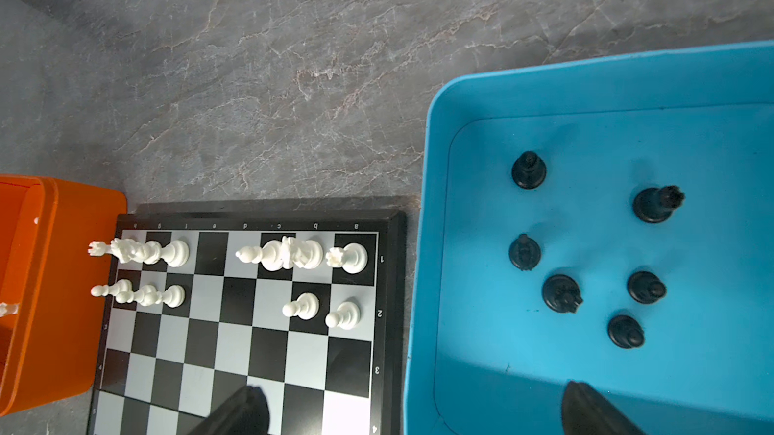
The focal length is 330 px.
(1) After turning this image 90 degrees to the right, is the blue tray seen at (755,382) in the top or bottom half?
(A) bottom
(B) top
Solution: (A) bottom
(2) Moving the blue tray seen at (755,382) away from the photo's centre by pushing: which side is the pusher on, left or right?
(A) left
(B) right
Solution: (A) left
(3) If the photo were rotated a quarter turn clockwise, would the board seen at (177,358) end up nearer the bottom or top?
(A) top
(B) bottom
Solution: (A) top
